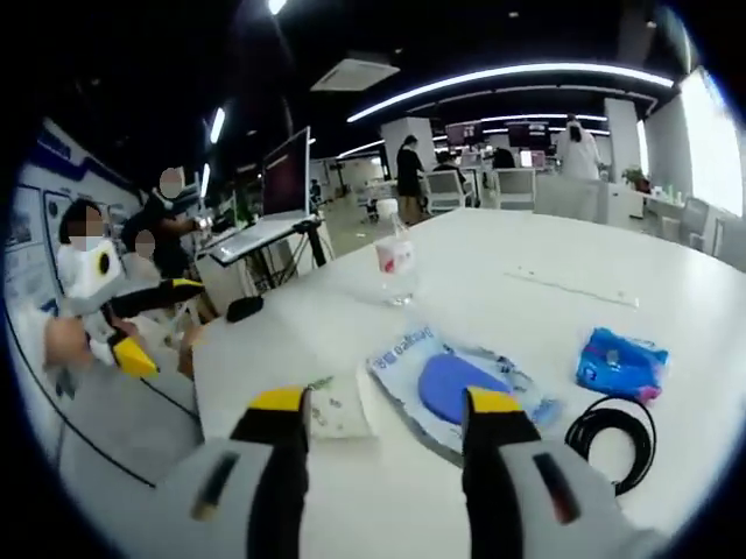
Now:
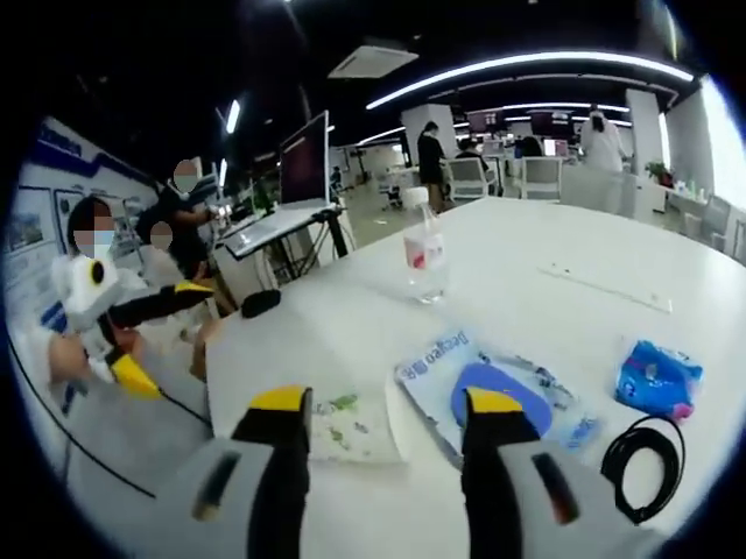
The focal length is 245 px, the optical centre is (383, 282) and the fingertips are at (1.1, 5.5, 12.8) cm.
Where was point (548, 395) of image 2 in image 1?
[508, 380]
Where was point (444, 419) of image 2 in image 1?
[411, 402]
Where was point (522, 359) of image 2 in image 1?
[484, 349]
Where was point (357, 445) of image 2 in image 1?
[332, 420]
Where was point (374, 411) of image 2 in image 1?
[347, 393]
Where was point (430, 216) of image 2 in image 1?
[399, 224]
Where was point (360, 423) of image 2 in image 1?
[335, 399]
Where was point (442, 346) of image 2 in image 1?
[410, 339]
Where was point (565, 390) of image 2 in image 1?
[525, 375]
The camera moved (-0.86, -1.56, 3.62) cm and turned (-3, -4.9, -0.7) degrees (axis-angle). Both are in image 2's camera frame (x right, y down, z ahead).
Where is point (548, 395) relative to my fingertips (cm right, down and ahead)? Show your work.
Same point in image 1: (508, 380)
Lens distortion: too large to triangulate
Depth ≈ 17.8 cm
Right of the camera ≈ 16.0 cm
Down from the camera ≈ 11.0 cm
Offset = (right, down, depth) − fingertips = (16.0, 11.0, 17.8) − (1.1, 5.5, 12.8) = (14.9, 5.5, 5.0) cm
If I closed now, would that point be between the fingertips? no
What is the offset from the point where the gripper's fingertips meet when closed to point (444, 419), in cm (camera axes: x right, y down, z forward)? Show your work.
Same point in image 1: (411, 402)
Lens distortion: too large to triangulate
Depth ≈ 19.2 cm
Right of the camera ≈ 5.6 cm
Down from the camera ≈ 12.5 cm
Offset = (right, down, depth) − fingertips = (5.6, 12.5, 19.2) − (1.1, 5.5, 12.8) = (4.5, 7.0, 6.4) cm
If I closed now, would that point be between the fingertips? no
